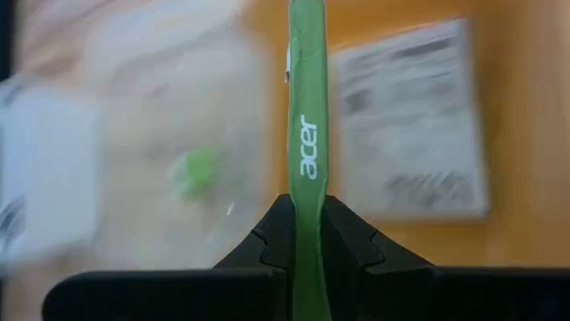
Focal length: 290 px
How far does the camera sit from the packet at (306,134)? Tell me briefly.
Estimated at 0.10 metres.
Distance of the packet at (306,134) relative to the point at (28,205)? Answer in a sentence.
I get 0.38 metres.
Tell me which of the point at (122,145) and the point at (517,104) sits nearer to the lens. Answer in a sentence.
The point at (517,104) is closer to the camera.
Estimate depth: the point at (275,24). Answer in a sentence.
The camera is 0.27 metres from the point at (275,24).
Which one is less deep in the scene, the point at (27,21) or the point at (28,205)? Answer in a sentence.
The point at (28,205) is closer to the camera.
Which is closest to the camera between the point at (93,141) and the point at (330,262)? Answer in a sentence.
The point at (330,262) is nearer the lens.
